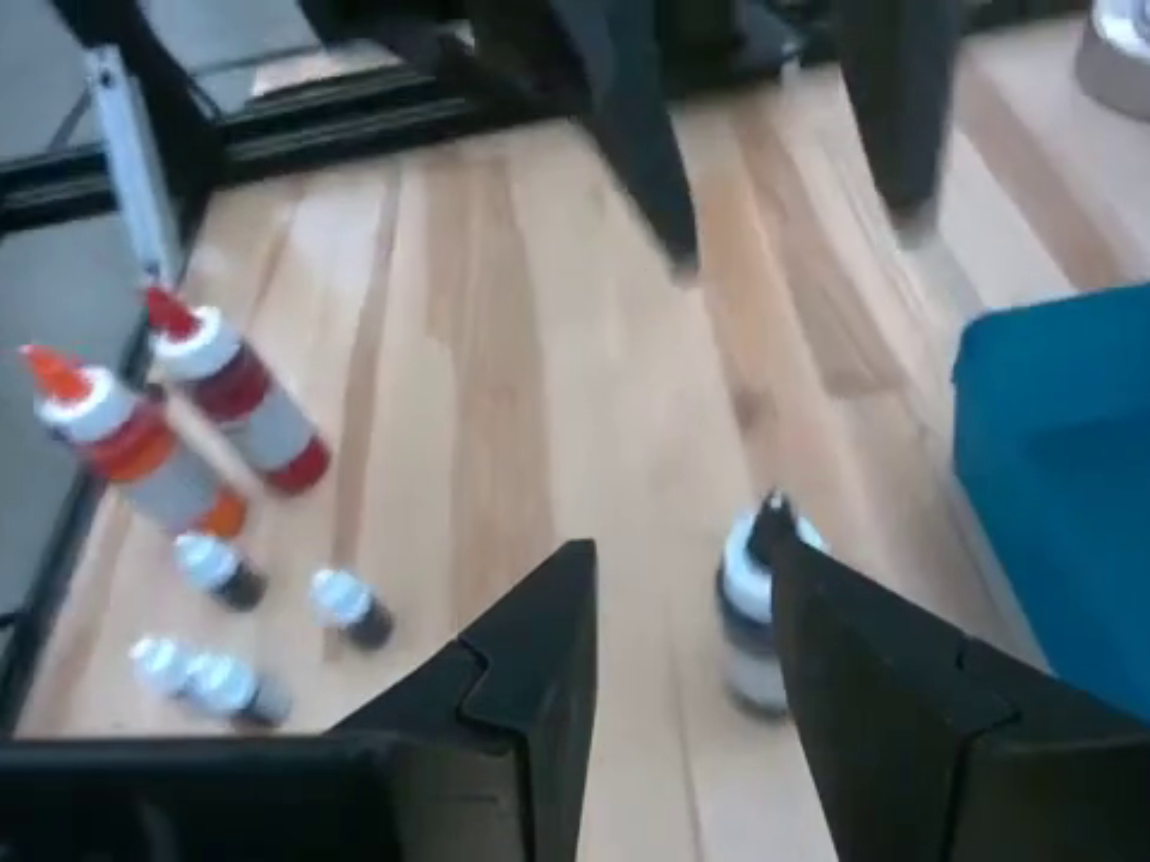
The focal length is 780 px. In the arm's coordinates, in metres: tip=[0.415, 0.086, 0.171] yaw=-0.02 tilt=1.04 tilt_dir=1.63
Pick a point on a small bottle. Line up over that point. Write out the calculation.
Small bottle: at (350, 609)
Going straight down, the gripper lands at: (719, 844)
Offset right in the picture ≈ -0.132 m
Offset up in the picture ≈ 0.078 m
Picture right, in the arm's axes = (cos(yaw), sin(yaw)) = (cos(-0.02), sin(-0.02)) = (1.000, -0.020)
Picture up, in the arm's axes = (-sin(yaw), cos(yaw)) = (0.020, 1.000)
Move = offset right × picture right + offset up × picture up = -0.132 × (1.000, -0.020) + 0.078 × (0.020, 1.000) = (-0.130, 0.081) m
Target = tip + move = (0.415, 0.086) + (-0.130, 0.081) = (0.285, 0.167) m
Length of the move = √((-0.130)² + 0.081²) = 0.153 m
Already lined up (within 0.02 m)? 0.153 ≥ 0.02, so no
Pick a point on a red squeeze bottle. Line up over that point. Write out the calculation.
Red squeeze bottle: at (212, 362)
Going straight down, the gripper lands at: (719, 844)
Offset right in the picture ≈ -0.185 m
Offset up in the picture ≈ 0.163 m
Picture right, in the arm's axes = (cos(yaw), sin(yaw)) = (cos(-0.02), sin(-0.02)) = (1.000, -0.020)
Picture up, in the arm's axes = (-sin(yaw), cos(yaw)) = (0.020, 1.000)
Move = offset right × picture right + offset up × picture up = -0.185 × (1.000, -0.020) + 0.163 × (0.020, 1.000) = (-0.182, 0.167) m
Target = tip + move = (0.415, 0.086) + (-0.182, 0.167) = (0.233, 0.253) m
Length of the move = √((-0.182)² + 0.167²) = 0.247 m
Already lined up (within 0.02 m)? 0.247 ≥ 0.02, so no
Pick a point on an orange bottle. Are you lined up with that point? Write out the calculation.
Orange bottle: at (106, 420)
Going straight down, the gripper lands at: (719, 844)
Offset right in the picture ≈ -0.221 m
Offset up in the picture ≈ 0.137 m
Picture right, in the arm's axes = (cos(yaw), sin(yaw)) = (cos(-0.02), sin(-0.02)) = (1.000, -0.020)
Picture up, in the arm's axes = (-sin(yaw), cos(yaw)) = (0.020, 1.000)
Move = offset right × picture right + offset up × picture up = -0.221 × (1.000, -0.020) + 0.137 × (0.020, 1.000) = (-0.218, 0.141) m
Target = tip + move = (0.415, 0.086) + (-0.218, 0.141) = (0.197, 0.227) m
Length of the move = √((-0.218)² + 0.141²) = 0.260 m
Lined up (within 0.02 m)? 0.260 ≥ 0.02, so no
